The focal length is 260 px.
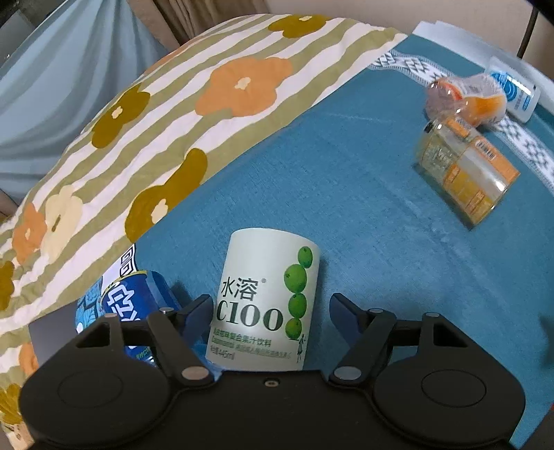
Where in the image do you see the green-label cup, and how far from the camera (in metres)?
(264, 300), 0.134 metres

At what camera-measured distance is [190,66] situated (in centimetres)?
69.3

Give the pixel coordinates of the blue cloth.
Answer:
(346,208)

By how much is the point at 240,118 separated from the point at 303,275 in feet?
1.67

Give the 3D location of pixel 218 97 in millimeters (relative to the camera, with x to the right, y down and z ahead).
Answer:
(-138, -379, 597)

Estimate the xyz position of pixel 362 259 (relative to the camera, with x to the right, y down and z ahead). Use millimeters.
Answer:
(70, 14, 188)

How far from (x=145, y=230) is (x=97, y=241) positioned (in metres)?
0.17

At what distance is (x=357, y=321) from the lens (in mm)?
103

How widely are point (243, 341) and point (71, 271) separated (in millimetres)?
655

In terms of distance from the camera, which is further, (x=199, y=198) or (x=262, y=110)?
(x=262, y=110)

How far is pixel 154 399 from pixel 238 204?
0.20m

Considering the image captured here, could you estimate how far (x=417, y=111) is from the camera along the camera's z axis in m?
0.22

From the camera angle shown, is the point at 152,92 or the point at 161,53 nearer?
the point at 152,92

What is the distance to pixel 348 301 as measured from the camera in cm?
12.6

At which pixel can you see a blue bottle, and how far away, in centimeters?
(128, 304), 15.8 centimeters

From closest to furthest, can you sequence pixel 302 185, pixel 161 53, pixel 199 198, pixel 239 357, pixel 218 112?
pixel 239 357 < pixel 302 185 < pixel 199 198 < pixel 218 112 < pixel 161 53

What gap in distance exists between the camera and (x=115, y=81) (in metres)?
0.94

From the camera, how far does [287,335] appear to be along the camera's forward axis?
0.13 m

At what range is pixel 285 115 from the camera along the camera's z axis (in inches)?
20.60

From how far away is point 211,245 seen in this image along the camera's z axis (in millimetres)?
228
